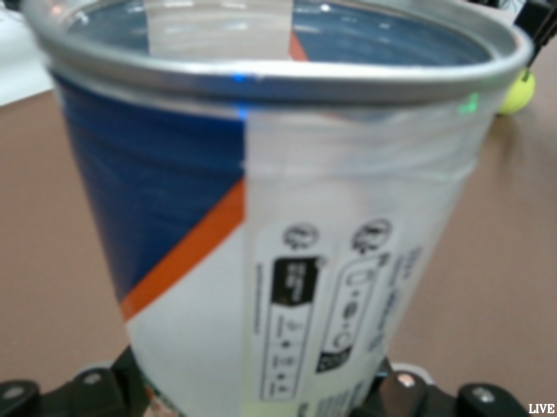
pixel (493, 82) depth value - 0.073 metres
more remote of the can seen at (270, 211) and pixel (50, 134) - Pixel (50, 134)
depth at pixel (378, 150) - 0.062 metres
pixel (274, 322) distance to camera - 0.074 metres
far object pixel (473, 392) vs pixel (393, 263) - Pixel (473, 392)
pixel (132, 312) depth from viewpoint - 0.087 metres
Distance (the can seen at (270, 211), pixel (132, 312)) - 0.047 metres
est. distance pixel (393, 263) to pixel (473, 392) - 0.057 metres
